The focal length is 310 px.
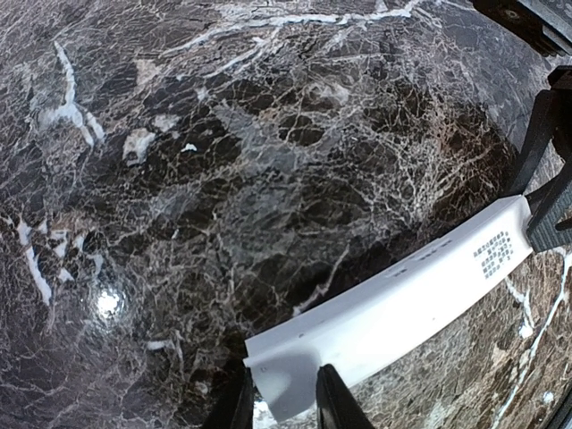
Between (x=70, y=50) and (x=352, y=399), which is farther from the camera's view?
(x=70, y=50)

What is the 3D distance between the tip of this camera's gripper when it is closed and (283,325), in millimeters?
25

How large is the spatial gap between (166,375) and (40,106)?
135mm

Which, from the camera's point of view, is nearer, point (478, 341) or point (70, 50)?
point (70, 50)

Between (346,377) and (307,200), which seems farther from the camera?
(307,200)

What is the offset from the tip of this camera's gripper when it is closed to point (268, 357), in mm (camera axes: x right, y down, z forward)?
(-6, -8, 1)

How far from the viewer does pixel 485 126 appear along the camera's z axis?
15.2 centimetres

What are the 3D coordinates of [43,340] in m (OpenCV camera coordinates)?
(-0.104, 0.055, 0.100)

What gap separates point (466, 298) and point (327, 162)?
83 millimetres

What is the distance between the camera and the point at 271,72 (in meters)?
0.130

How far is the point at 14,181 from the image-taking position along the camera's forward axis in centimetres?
10.4

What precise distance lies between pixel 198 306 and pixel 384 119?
119 mm

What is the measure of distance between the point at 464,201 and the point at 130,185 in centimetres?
16.1

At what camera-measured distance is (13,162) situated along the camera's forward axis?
10.4 cm

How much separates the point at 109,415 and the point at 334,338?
0.105m

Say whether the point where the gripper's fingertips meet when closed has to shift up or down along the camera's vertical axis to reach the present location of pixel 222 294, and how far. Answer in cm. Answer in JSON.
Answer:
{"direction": "up", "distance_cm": 2.3}

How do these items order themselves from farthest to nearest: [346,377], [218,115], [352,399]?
[218,115], [346,377], [352,399]

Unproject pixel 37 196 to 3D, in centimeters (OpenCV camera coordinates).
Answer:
(-10.6, -0.9, 10.6)

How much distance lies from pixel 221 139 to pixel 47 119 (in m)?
0.085

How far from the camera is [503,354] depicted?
0.140 m

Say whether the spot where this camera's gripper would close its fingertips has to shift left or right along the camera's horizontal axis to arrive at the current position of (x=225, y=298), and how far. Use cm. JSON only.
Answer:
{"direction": "left", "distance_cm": 2.3}

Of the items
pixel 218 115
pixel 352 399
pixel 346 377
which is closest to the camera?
pixel 352 399

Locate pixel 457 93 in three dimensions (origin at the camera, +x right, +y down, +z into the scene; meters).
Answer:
(0.105, -0.072, 0.150)

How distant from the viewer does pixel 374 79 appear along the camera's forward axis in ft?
0.457

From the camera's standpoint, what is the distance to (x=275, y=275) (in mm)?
121

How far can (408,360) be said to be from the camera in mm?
128

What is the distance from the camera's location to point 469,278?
10.9cm
